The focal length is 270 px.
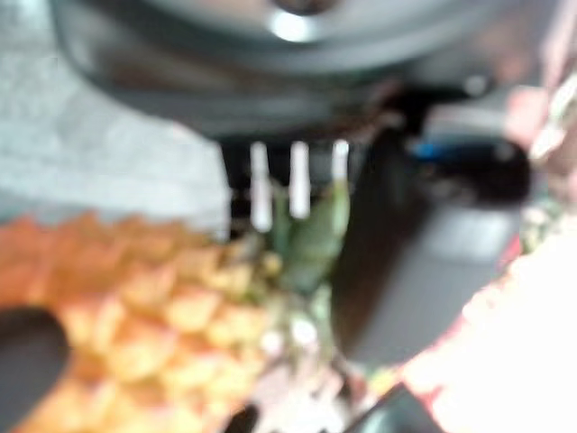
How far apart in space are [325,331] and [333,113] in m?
0.089

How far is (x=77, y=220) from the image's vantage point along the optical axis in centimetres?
8.2

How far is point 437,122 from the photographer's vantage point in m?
0.048

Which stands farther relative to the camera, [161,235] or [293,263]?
[293,263]

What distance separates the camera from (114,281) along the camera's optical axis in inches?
2.75

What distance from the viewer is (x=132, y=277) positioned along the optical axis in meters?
0.073

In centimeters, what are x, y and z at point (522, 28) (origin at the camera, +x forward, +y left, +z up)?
(3.4, -2.9, 2.6)

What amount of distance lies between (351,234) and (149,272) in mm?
56

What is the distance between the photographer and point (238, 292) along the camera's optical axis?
0.323ft

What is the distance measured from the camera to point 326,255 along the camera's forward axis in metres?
0.116

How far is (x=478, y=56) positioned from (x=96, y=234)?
97 mm

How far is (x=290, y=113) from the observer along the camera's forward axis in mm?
62

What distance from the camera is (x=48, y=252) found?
0.223 feet

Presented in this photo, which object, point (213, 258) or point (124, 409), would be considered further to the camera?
point (213, 258)

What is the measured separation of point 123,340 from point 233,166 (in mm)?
74

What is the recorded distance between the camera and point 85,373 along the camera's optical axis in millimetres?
64

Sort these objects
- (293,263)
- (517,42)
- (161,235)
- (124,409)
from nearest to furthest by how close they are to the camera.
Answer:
(517,42), (124,409), (161,235), (293,263)

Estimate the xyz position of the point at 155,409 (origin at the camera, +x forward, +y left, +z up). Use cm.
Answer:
(6.9, 3.7, -4.6)

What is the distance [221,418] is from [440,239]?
0.089 metres

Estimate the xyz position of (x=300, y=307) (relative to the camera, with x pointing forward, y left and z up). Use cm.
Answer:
(11.2, 0.0, -3.3)

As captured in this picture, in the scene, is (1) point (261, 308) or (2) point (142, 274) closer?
(2) point (142, 274)

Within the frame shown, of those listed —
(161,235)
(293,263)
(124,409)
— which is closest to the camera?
(124,409)

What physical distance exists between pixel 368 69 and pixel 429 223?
2.8cm
